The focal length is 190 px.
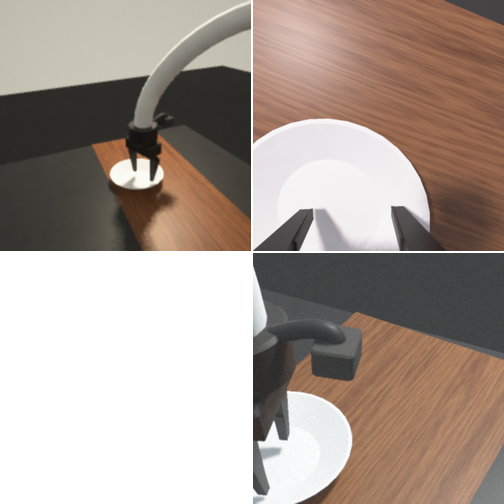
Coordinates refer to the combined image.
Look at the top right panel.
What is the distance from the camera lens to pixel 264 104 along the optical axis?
5.60 inches

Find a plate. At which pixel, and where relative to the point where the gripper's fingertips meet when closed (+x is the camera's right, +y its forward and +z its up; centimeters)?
[323,181], offset (-2.4, 1.1, 1.8)

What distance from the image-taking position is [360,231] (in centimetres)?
15.1

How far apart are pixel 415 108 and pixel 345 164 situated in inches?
2.73

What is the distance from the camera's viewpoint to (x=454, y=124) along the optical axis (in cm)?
15.4

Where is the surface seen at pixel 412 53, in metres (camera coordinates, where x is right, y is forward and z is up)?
(0.026, 0.147, 0.055)

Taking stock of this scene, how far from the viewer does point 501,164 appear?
0.159 metres

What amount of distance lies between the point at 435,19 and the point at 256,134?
0.163 metres

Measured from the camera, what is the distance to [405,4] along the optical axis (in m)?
0.144

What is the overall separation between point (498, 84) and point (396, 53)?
8.2 cm

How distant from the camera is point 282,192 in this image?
0.475ft

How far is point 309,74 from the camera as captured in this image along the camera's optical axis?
0.143 m

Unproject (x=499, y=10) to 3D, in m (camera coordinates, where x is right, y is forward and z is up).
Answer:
(0.090, 0.150, 0.086)

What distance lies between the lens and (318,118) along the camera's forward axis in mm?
146

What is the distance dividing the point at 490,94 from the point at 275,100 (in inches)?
6.54
